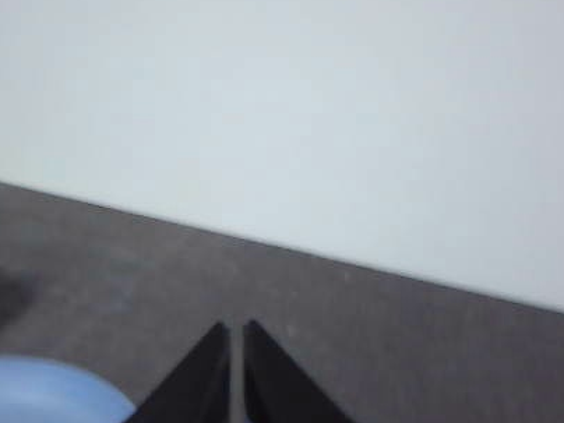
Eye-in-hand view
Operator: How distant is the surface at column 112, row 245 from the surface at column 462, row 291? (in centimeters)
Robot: Looks like 41.5 cm.
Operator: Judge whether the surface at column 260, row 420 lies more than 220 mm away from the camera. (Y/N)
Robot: N.
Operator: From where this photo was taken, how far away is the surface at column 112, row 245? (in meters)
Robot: Roughly 0.717 m from the viewpoint.
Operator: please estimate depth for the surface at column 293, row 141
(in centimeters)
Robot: The camera is 74.0 cm from the surface at column 293, row 141.
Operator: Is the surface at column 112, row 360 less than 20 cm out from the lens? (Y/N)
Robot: N.
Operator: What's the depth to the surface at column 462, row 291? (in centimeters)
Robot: The camera is 76.9 cm from the surface at column 462, row 291.
